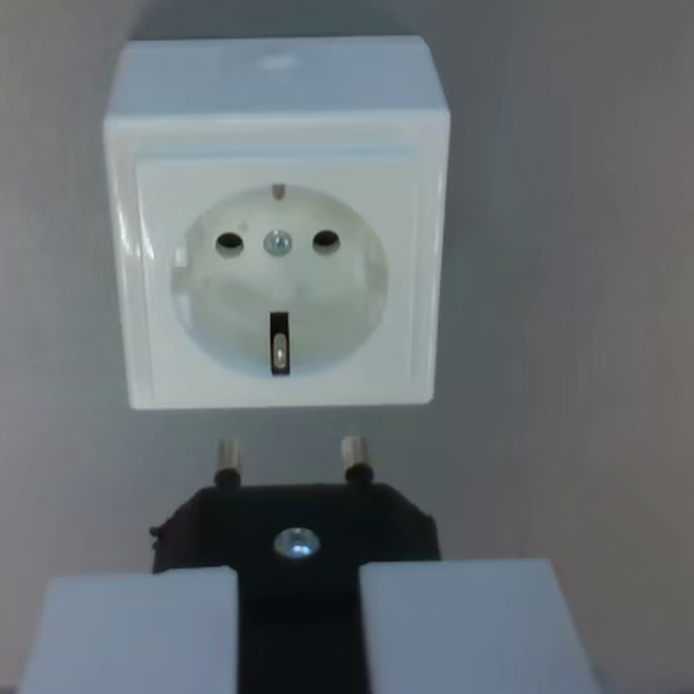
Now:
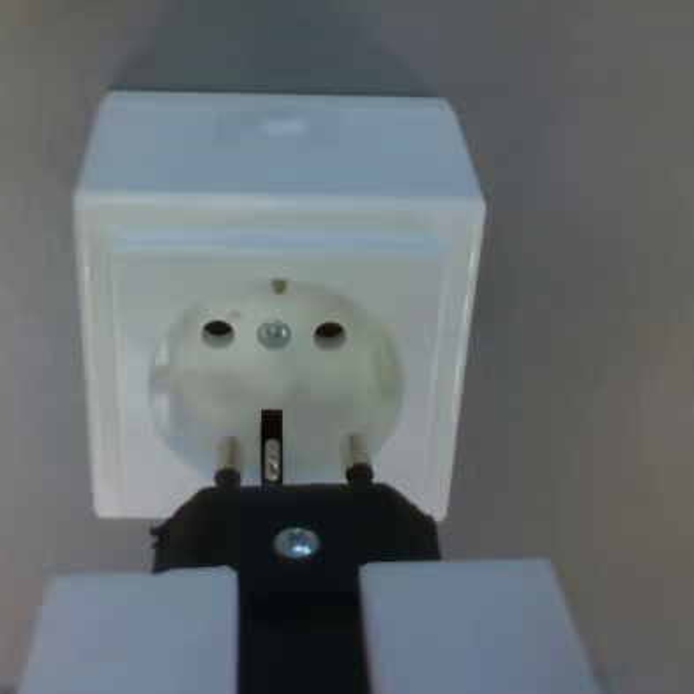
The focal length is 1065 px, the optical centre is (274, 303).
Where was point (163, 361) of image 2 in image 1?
[182, 262]
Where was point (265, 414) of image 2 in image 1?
[273, 315]
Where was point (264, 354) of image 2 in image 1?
[270, 262]
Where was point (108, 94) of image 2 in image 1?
[128, 43]
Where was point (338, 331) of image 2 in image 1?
[333, 239]
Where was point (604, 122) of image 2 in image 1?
[563, 53]
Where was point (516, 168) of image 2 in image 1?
[488, 98]
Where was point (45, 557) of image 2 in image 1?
[86, 472]
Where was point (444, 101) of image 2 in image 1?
[419, 37]
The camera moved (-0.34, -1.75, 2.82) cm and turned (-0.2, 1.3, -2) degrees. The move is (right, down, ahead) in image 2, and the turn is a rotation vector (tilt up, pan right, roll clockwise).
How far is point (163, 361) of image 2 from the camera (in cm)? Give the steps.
Same point in image 1: (182, 262)
Lens distortion: small
Without the rotation = (182, 262) rotated by (0.2, -1.3, 2) degrees = (159, 255)
Parallax in y = 255 - 361 = -106 px
Pixels from centre = 255 - 303 = -48 px
Depth = (focal length * move down - pixels from centre * move ahead) / parallax = (1065 * (-1.75) - (-48) * 2.82) / (-106) = (-1863.75 - (-135.36)) / (-106) = -1728.39 / (-106) = 16.3 cm
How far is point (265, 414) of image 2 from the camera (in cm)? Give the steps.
Same point in image 1: (273, 315)
Lens distortion: small
Without the rotation = (273, 315) rotated by (0.2, -1.3, 2) degrees = (248, 311)
Parallax in y = 311 - 414 = -103 px
Pixels from centre = 311 - 303 = 8 px
Depth = (focal length * move down - pixels from centre * move ahead) / parallax = (1065 * (-1.75) - 8 * 2.82) / (-103) = (-1863.75 - 22.56) / (-103) = -1886.31 / (-103) = 18.3 cm
